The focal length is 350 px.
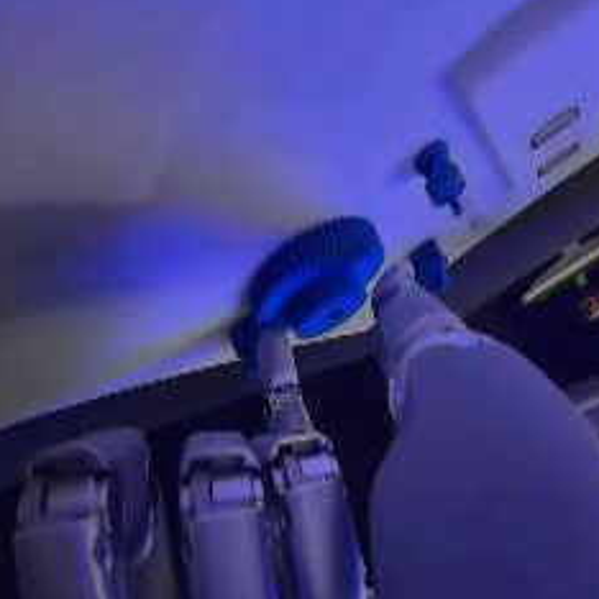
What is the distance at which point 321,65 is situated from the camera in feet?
0.243

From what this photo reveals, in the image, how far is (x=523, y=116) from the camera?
0.110 m

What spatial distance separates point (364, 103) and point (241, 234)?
5.2 centimetres

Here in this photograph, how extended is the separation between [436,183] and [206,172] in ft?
0.259

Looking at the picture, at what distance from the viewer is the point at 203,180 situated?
90 mm

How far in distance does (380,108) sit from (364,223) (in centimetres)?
5.3

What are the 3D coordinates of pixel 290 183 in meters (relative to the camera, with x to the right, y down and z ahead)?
(-0.003, -0.029, 0.108)

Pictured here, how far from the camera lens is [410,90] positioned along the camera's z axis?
0.300ft

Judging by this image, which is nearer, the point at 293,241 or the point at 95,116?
the point at 95,116

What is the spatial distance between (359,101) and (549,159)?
0.128m

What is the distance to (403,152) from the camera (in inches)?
4.61

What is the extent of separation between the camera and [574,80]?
97mm

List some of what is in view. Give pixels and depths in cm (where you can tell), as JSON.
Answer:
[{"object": "small blue peg", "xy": [444, 172], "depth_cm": 11.7}, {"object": "board", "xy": [78, 70]}, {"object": "gear", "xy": [311, 275], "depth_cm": 13.9}]

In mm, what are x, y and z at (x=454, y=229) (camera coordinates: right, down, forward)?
(95, -39, 205)

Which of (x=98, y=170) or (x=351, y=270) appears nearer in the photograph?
(x=98, y=170)

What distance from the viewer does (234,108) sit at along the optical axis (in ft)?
0.246

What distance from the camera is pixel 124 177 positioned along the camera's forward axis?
0.075m

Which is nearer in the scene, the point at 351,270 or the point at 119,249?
the point at 119,249
